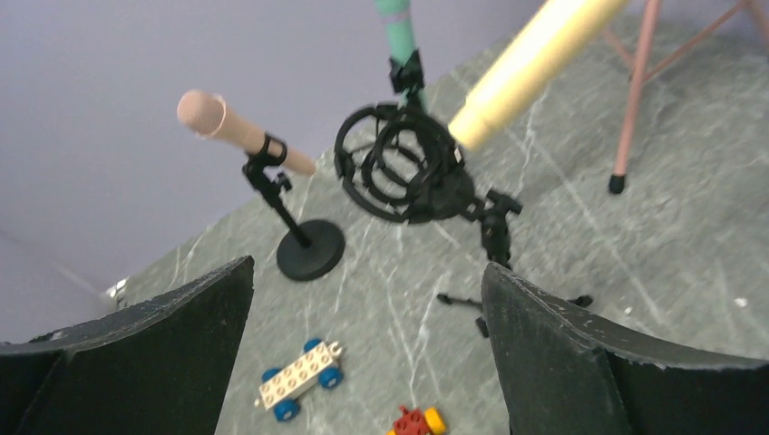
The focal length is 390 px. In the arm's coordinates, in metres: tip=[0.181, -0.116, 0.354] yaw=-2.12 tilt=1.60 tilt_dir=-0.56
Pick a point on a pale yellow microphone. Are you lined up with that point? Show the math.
Pale yellow microphone: at (567, 23)
Going straight down, the gripper lands: below the picture
Gap right in the picture: about 0.108 m
Gap up in the picture: about 0.130 m
Picture right, in the arm's axes = (cos(yaw), sin(yaw)) = (cos(-2.12), sin(-2.12)) = (-0.522, -0.853)
Picture up, in the arm's axes = (-sin(yaw), cos(yaw)) = (0.853, -0.522)
Move = gap right * picture right + gap up * picture up = 0.108 * (-0.522, -0.853) + 0.130 * (0.853, -0.522) = (0.055, -0.160) m
Target = tip + move = (0.181, -0.116) + (0.055, -0.160) = (0.236, -0.276) m
Length of the move = sqrt(0.055^2 + (-0.160)^2) = 0.169 m
Lined up (within 0.02 m)? 0.169 >= 0.02, so no
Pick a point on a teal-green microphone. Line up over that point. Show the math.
Teal-green microphone: at (399, 24)
Going straight down, the gripper lands: below the picture
Gap right in the picture: about -0.001 m
Gap up in the picture: about 0.406 m
Picture right, in the arm's axes = (cos(yaw), sin(yaw)) = (cos(-2.12), sin(-2.12)) = (-0.522, -0.853)
Picture up, in the arm's axes = (-sin(yaw), cos(yaw)) = (0.853, -0.522)
Move = gap right * picture right + gap up * picture up = -0.001 * (-0.522, -0.853) + 0.406 * (0.853, -0.522) = (0.347, -0.211) m
Target = tip + move = (0.181, -0.116) + (0.347, -0.211) = (0.528, -0.327) m
Length of the move = sqrt(0.347^2 + (-0.211)^2) = 0.406 m
Lined up to begin with (within 0.02 m)? 0.406 >= 0.02, so no
